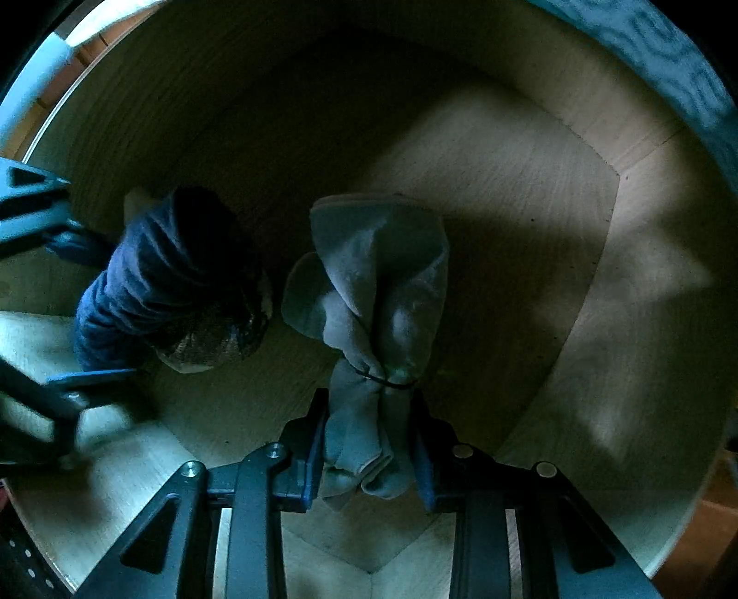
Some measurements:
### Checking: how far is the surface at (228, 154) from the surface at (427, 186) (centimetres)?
13.5 centimeters

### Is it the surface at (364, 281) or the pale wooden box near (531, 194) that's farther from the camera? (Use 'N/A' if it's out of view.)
the pale wooden box near (531, 194)

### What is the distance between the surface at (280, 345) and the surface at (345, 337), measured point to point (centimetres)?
6.4 centimeters

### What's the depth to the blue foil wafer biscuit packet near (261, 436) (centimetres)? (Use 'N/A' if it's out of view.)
N/A

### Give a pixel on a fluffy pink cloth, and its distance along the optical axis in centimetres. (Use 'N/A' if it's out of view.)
N/A

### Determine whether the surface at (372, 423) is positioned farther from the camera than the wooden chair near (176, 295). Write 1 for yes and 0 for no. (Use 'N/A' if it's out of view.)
N/A

